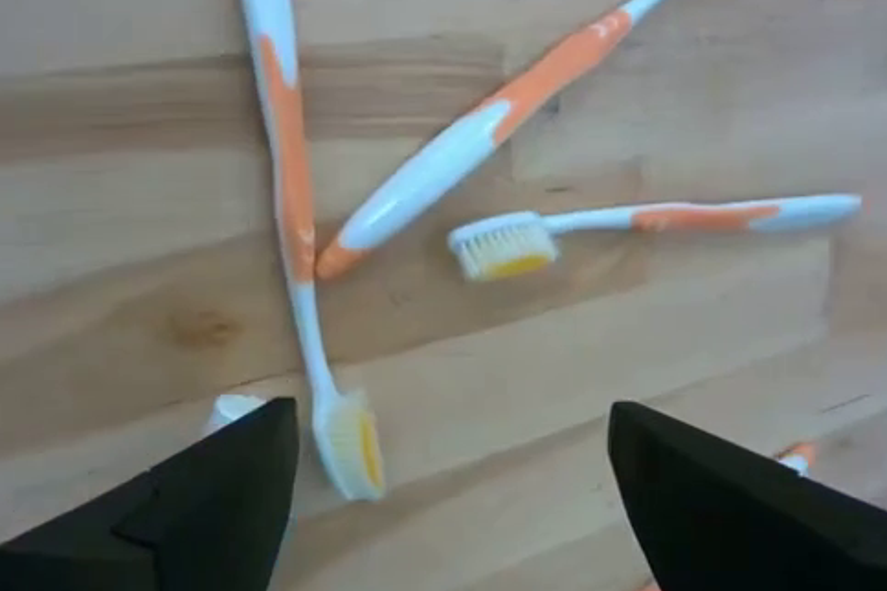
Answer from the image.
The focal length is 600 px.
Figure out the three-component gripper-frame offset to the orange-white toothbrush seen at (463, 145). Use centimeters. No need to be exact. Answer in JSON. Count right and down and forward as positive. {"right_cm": 1, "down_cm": -4, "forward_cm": 8}
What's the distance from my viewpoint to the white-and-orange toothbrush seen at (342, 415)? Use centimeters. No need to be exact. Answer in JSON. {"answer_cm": 17}
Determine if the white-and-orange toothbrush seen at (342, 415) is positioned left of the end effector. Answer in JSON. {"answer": true}
